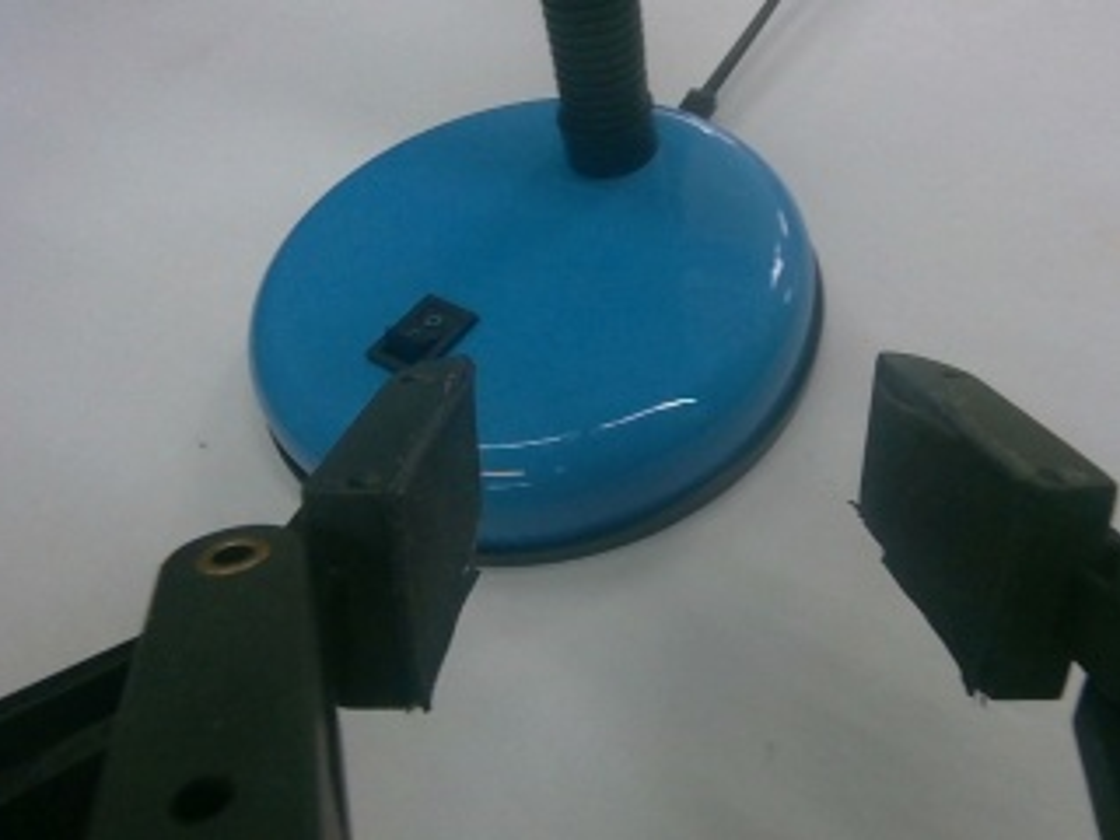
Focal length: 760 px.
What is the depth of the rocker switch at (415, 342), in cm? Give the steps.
Actual span ≈ 2.1 cm
Opposite edges: (387, 368), (457, 305)
Apparent span = √((457 - 387)² + (368 - 305)²) = 94 px
Distance = focal length × actual span / apparent span = 760 × 2.1 / 94 = 17.0 cm
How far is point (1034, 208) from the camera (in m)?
0.20
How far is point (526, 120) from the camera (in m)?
0.21
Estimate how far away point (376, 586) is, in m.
0.07
